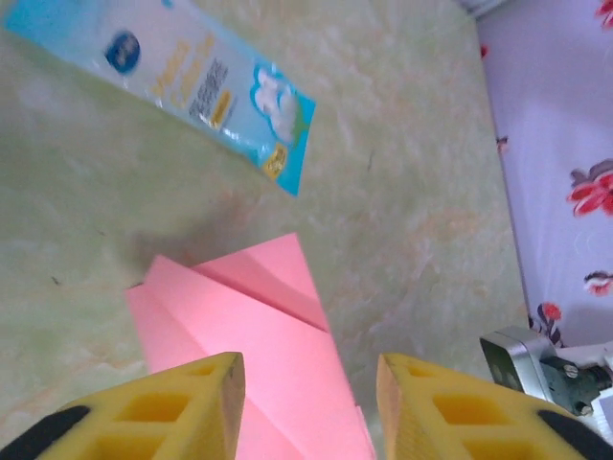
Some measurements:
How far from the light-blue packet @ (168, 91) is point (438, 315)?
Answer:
337 millimeters
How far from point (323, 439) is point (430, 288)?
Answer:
245 millimeters
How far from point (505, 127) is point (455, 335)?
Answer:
417 millimeters
